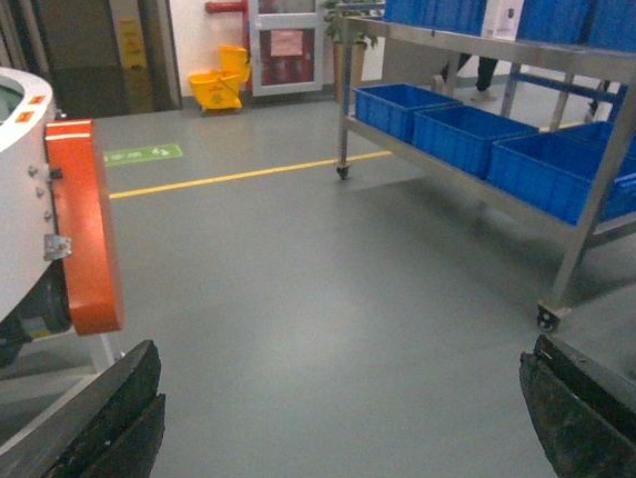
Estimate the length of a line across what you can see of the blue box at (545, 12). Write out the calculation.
True span ≈ 21.1 cm
Edges: (523, 9), (585, 18)
Span in pixels = √((585 - 523)² + (18 - 9)²) = 63 px
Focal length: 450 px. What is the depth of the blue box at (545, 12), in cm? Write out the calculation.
Distance = focal length × true span / span in pixels = 450 × 21.1 / 63 = 150.7 cm
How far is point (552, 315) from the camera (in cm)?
152.0
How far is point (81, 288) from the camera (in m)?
0.88
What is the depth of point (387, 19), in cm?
224.5
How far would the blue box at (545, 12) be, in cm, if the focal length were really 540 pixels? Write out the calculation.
Distance = focal length × true span / span in pixels = 540 × 21.1 / 63 = 180.9 cm
